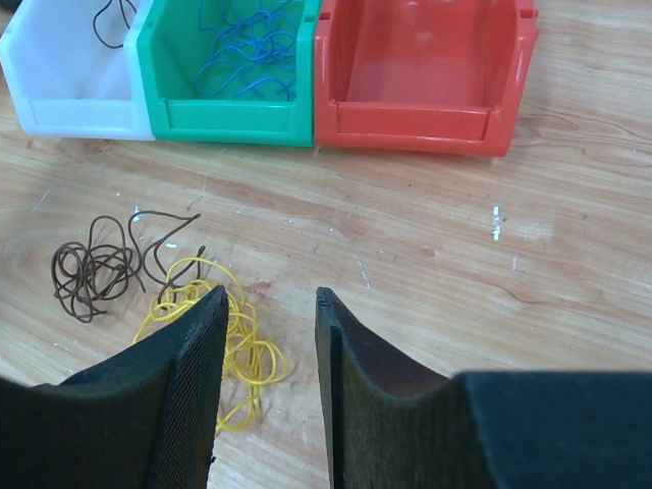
Q: From this vantage point, how far off is the point at x=544, y=273? Roughly is fine.
A: 27 cm or so.
Q: What's the distance from my viewpoint to the green bin near x=219, y=122? Roughly is fine.
A: It's 30 cm away.
Q: Out of the point at x=274, y=329 and the point at x=458, y=41, which is closer in?
A: I'd say the point at x=274, y=329.
Q: What is the Euclidean distance between the green bin near x=219, y=122 and the point at x=441, y=273? Roughly is fine.
A: They're about 18 cm apart.
Q: Tell me the distance from the camera to the point at x=441, y=273. Roughly is fine.
A: Depth: 28 cm.
Q: Am I right that the point at x=53, y=52 is closer to the camera than the point at x=263, y=111, or not?
A: Nope.
Q: i need the depth for the point at x=29, y=305
Roughly is fine.
A: Around 30 cm.
Q: What's the distance between the point at x=544, y=273 and the point at x=53, y=52? Roughly is fine.
A: Around 40 cm.
